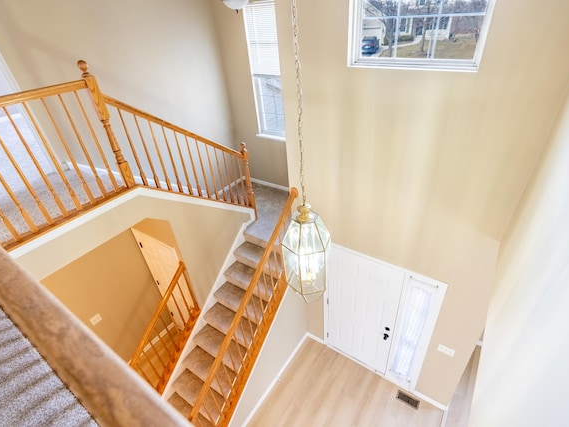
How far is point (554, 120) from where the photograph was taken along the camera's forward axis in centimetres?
184

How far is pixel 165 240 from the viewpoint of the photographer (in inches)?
160

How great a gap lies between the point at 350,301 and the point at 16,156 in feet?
14.6

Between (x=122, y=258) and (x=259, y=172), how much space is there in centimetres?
252

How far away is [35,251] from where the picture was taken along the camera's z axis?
2.49 meters

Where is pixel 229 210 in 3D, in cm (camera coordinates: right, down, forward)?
(-72, -4, 414)

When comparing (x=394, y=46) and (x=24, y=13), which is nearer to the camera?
(x=394, y=46)

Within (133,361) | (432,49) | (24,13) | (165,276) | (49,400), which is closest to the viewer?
(49,400)

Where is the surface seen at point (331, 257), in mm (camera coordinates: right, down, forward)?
(571, 532, 3766)

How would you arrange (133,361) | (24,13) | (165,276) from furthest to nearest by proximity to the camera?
1. (165,276)
2. (133,361)
3. (24,13)

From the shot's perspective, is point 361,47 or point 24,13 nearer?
point 361,47

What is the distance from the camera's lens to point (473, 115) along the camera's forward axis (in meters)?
2.14

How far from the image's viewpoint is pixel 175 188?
425 cm

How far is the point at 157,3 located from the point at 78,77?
4.42 feet

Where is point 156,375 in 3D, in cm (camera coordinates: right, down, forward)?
(-170, 216, 424)

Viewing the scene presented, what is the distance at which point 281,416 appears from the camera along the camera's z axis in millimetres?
3882

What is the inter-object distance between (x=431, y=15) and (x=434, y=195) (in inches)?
52.5

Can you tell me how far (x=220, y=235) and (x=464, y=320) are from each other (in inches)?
116

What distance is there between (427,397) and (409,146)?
3253 millimetres

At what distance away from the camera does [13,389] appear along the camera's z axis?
1.83ft

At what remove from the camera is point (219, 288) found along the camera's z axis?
173 inches

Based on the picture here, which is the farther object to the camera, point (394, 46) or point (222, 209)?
point (222, 209)

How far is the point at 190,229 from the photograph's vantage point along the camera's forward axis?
3.73 meters
